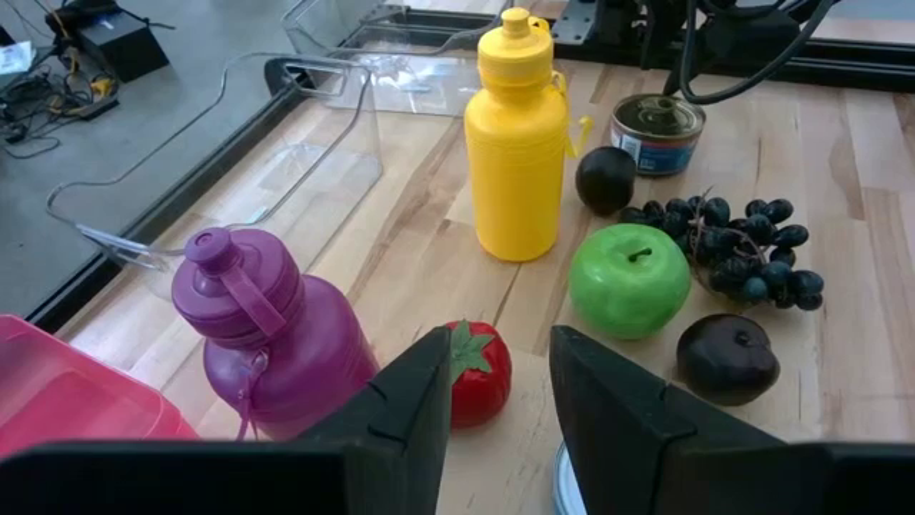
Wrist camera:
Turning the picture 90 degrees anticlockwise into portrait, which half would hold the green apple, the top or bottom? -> Top.
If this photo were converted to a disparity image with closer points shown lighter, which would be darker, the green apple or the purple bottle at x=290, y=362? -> The green apple.
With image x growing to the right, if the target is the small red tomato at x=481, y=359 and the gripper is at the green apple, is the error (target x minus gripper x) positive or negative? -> Negative.
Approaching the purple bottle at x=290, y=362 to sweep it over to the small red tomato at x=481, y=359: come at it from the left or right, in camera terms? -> Left.
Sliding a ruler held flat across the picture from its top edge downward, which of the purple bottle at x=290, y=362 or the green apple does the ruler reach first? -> The green apple.
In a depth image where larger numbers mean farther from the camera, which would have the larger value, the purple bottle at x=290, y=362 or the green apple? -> The green apple.
